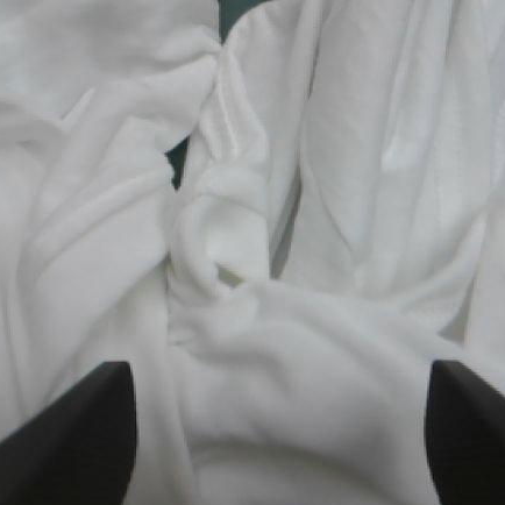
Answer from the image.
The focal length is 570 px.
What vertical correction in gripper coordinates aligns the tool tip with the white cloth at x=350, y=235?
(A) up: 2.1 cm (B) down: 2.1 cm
(A) up: 2.1 cm

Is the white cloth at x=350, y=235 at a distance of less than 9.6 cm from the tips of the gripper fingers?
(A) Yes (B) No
(A) Yes

